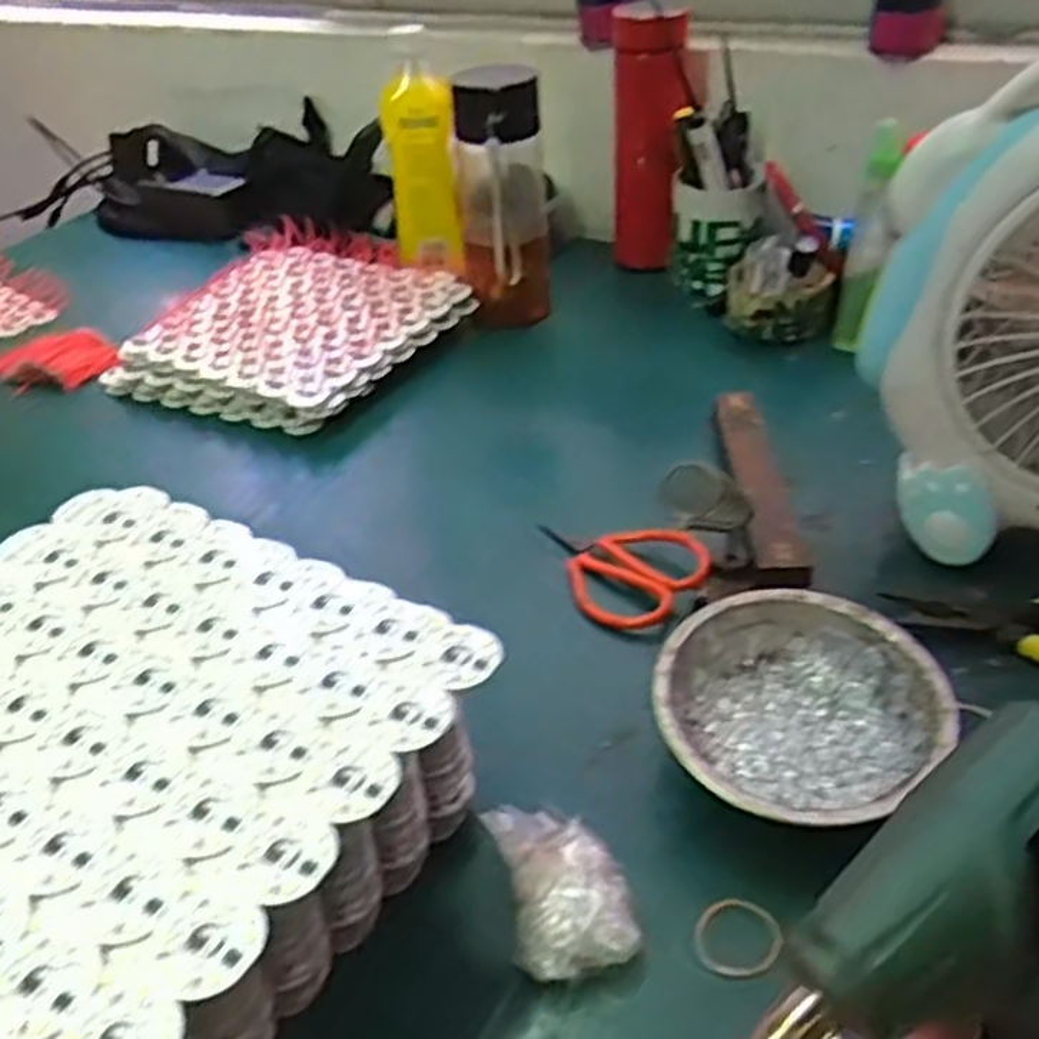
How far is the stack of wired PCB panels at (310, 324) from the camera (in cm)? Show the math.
Endpoints: (100, 381), (475, 301)
True span ~ 33.6 cm
Span in the image = sqrt((475 - 100)**2 + (381 - 301)**2) = 383 px
Focal length ~ 950 px
Depth = focal length * true span / span in the image = 950 * 33.6 / 383 = 83.3 cm
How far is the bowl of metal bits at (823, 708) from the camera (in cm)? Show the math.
Endpoints: (653, 708), (959, 708)
True span ~ 14.3 cm
Span in the image = 959 - 653 = 306 px
Depth = focal length * true span / span in the image = 950 * 14.3 / 306 = 44.4 cm
